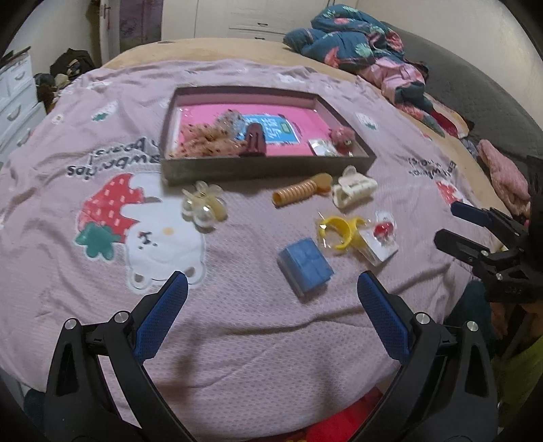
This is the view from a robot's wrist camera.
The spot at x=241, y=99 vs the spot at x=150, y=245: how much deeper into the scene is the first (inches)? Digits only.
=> 7.8
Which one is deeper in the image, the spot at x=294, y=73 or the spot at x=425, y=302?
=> spot at x=294, y=73
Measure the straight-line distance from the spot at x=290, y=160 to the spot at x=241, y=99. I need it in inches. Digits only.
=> 8.9
